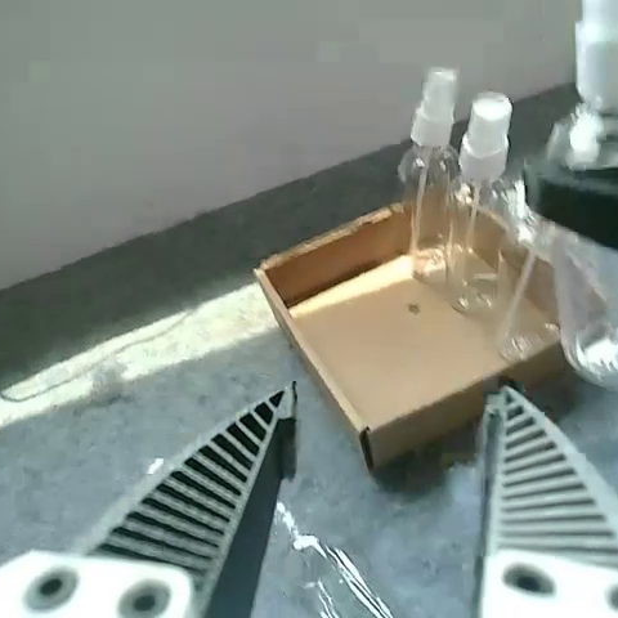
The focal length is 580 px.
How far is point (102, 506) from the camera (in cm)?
33.0
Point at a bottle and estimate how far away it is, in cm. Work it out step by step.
Position in the image: (479, 189)
Endpoints: (453, 200), (505, 206)
Span in pixels = sqrt((505 - 453)**2 + (206 - 200)**2) = 52 px
Physical span ~ 2.9 cm
Distance from the camera = focal length * physical span / span in pixels = 580 * 2.9 / 52 = 32.3 cm
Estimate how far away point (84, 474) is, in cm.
34.8
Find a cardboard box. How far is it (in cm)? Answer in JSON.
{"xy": [404, 363], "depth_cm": 35.1}
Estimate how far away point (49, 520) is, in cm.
33.1
